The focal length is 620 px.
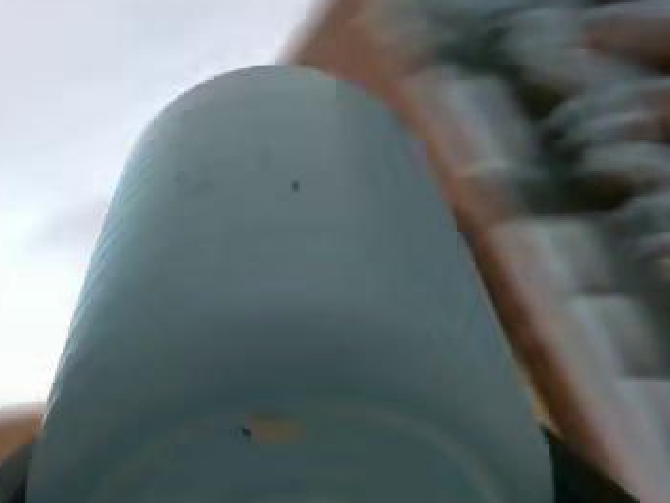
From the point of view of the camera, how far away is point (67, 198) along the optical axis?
645mm

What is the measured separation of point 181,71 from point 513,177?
1.195ft

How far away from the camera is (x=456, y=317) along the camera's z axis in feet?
0.259

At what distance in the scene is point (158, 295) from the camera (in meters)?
0.072

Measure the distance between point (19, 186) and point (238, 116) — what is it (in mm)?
587

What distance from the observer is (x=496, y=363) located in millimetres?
78

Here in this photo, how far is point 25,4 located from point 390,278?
46.9cm

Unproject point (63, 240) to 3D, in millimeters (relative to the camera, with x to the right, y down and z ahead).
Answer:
(-321, -14, 709)

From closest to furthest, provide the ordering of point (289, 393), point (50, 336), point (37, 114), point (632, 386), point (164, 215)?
point (289, 393) < point (164, 215) < point (632, 386) < point (37, 114) < point (50, 336)

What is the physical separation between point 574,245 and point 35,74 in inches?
17.36

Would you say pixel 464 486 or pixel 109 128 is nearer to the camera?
pixel 464 486

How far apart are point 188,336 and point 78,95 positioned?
53.1 cm

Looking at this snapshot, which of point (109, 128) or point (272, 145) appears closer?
point (272, 145)

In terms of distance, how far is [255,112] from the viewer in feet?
0.344

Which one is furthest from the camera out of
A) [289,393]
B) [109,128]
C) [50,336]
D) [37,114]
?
[50,336]

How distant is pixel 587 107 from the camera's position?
0.339 meters

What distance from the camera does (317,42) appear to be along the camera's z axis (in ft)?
1.817

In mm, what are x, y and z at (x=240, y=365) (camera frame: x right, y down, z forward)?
(-10, 12, 64)

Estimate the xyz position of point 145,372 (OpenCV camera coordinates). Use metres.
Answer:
(-0.020, 0.013, 0.065)

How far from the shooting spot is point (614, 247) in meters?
0.288

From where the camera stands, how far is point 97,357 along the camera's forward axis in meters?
0.069

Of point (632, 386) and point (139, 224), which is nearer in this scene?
point (139, 224)

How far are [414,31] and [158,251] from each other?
11.29 inches
